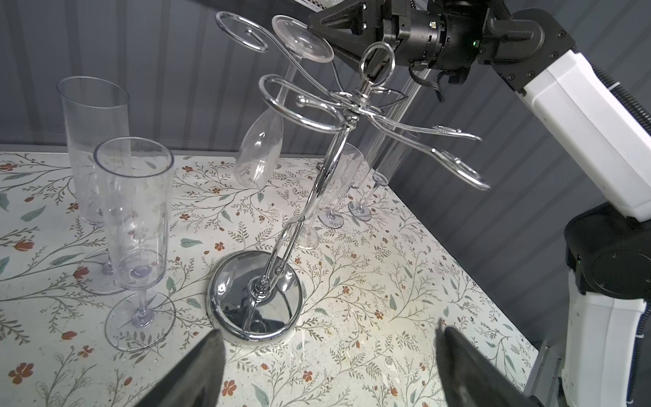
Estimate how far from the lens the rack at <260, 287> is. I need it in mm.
approximately 394 mm

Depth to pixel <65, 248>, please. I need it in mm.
approximately 353 mm

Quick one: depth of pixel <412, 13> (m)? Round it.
approximately 0.28 m

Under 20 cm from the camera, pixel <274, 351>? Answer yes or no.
no

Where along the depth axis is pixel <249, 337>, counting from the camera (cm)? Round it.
approximately 36 cm

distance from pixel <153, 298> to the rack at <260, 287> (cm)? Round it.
approximately 14 cm

